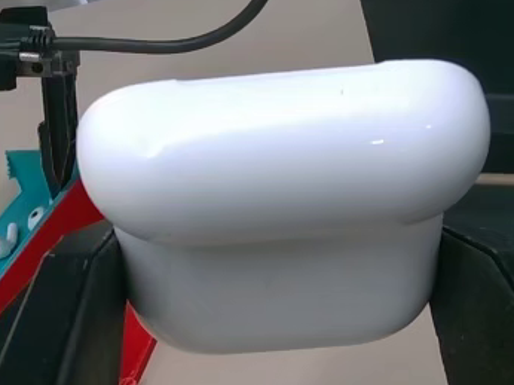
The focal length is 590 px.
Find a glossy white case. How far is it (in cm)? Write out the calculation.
Location: (275, 204)
Edges: (115, 225), (461, 195)
Size in the image = sqrt((461 - 115)^2 + (225 - 195)^2) = 347 px
True size: about 4.4 cm
Distance from the camera = focal length * true size / size in the image = 590 * 4.4 / 347 = 7.5 cm
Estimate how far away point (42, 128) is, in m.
0.317
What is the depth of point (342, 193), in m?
0.072
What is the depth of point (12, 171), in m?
0.374
